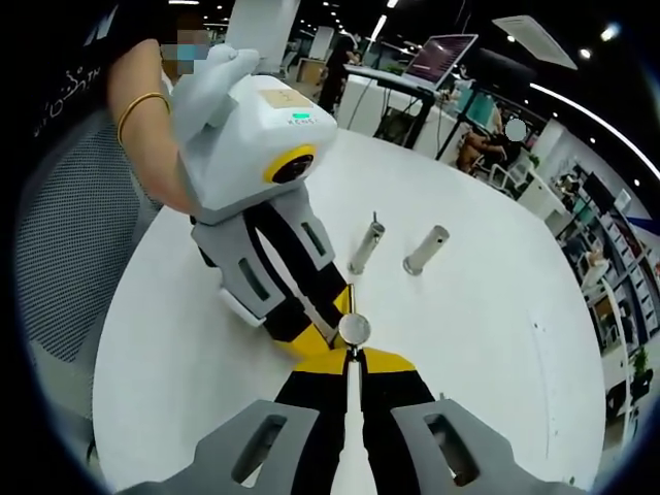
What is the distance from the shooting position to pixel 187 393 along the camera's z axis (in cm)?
10.8

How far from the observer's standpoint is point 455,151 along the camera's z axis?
5.934 feet

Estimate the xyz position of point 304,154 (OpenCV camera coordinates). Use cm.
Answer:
(-1.6, -4.1, 8.4)

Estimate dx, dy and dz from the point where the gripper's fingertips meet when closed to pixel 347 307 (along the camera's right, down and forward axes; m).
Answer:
(-0.002, -0.023, 0.026)

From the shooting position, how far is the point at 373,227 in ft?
0.597

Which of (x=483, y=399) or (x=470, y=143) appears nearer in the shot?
(x=483, y=399)

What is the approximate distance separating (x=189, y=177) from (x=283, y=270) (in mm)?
138

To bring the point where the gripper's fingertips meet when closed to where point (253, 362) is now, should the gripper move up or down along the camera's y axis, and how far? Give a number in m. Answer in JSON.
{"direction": "down", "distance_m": 0.024}

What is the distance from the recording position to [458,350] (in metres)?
0.198

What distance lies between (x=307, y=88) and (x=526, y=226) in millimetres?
4546

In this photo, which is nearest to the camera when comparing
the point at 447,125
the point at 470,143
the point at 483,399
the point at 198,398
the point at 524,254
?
the point at 198,398

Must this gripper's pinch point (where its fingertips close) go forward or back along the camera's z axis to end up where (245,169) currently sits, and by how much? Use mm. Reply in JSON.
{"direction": "back", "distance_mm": 52}

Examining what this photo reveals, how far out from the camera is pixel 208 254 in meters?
0.099

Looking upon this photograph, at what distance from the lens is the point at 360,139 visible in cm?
46.4

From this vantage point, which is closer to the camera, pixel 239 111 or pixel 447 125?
pixel 239 111

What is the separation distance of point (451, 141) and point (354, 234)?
1999 millimetres

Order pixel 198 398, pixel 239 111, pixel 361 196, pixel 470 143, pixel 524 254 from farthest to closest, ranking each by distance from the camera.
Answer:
pixel 470 143 → pixel 524 254 → pixel 361 196 → pixel 198 398 → pixel 239 111

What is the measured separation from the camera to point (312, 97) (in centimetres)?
309.0

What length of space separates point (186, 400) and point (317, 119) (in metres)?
0.203

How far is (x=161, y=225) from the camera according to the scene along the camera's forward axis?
0.188m

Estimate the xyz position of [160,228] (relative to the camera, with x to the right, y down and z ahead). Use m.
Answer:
(-0.212, -0.028, 0.185)

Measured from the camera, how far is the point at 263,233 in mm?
146

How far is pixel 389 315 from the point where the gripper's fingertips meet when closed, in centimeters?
9.0

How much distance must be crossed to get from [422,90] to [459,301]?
0.514 m

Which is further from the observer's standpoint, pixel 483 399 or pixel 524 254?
pixel 524 254

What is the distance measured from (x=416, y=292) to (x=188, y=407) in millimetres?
249

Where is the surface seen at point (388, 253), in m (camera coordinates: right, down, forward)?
(0.053, 0.001, 0.258)
